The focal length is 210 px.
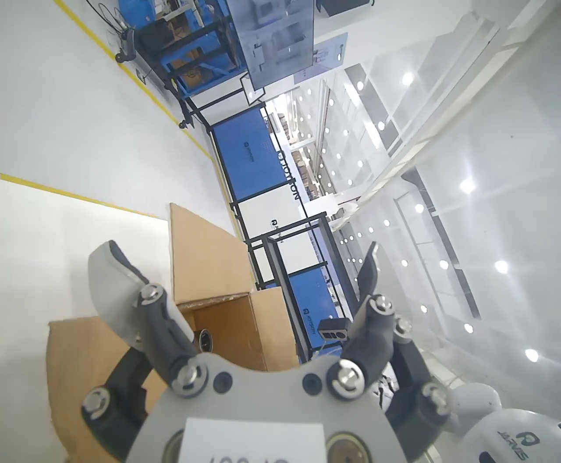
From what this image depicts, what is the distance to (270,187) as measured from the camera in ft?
10.867

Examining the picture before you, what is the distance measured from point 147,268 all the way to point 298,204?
116.77 inches

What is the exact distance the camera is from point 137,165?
160.2 cm

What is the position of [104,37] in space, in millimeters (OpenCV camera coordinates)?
(-1420, -1722, 1636)

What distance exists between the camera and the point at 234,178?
3419mm

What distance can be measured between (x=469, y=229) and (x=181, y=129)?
576.9 centimetres

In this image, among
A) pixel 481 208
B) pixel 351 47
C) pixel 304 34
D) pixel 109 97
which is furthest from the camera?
pixel 481 208

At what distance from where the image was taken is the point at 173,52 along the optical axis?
2061mm

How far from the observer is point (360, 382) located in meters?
0.055

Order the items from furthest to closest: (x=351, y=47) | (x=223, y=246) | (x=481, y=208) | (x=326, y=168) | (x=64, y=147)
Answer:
(x=326, y=168)
(x=481, y=208)
(x=351, y=47)
(x=64, y=147)
(x=223, y=246)

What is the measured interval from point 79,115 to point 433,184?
624.9 centimetres

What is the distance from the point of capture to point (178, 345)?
0.067m

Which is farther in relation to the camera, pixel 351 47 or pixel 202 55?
pixel 351 47

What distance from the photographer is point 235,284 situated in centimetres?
39.0

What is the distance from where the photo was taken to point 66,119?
1.090 m

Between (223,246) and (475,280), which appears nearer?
(223,246)

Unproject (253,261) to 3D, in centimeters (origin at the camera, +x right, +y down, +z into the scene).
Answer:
(-22.1, 41.6, 329.4)

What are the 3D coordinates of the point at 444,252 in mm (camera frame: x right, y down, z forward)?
(4316, 414, 4951)

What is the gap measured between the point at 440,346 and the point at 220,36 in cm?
786.5

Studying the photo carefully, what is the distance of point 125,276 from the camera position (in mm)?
78

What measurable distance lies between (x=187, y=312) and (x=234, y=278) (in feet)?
0.609

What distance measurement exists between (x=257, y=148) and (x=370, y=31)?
2.198m

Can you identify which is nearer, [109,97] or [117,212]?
[117,212]
